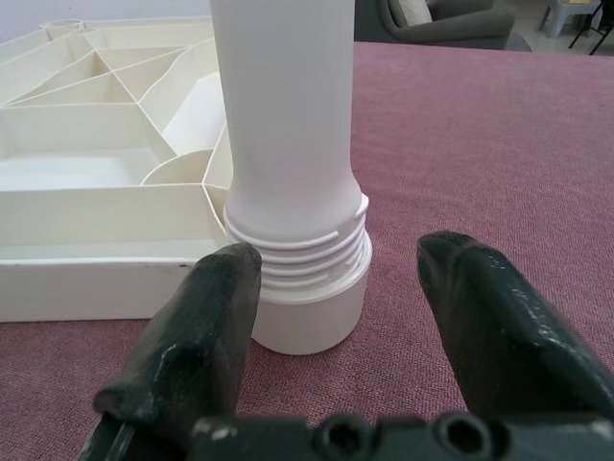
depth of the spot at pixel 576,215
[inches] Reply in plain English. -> Along the camera's viewing axis, the spot at pixel 576,215 is 9.5 inches out.
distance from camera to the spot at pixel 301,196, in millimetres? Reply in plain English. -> Seen from the camera, the spot at pixel 301,196 lies at a depth of 123 millimetres.
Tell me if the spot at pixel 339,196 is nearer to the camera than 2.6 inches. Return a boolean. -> false
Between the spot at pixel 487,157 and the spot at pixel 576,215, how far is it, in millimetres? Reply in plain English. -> The Euclidean distance from the spot at pixel 576,215 to the spot at pixel 487,157 measures 87 millimetres.
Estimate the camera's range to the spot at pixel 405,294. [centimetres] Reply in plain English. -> The range from the camera to the spot at pixel 405,294 is 18.6 centimetres.
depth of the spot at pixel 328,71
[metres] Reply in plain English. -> From the lens, the spot at pixel 328,71 is about 0.106 metres away.
